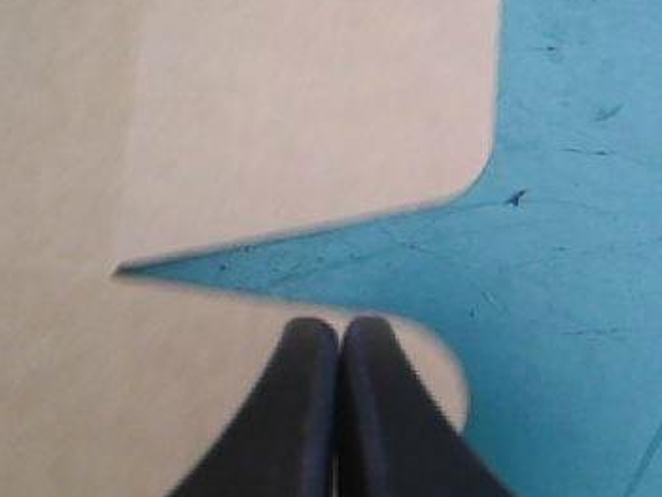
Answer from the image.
the spot at pixel (286,463) camera range (centimetres): 8.6
the cut notch at (131,269) camera distance (centimetres): 25.3
the spot at pixel (93,59) distance from lens (centimetres): 25.6
the spot at pixel (2,193) range from camera (centimetres): 25.6
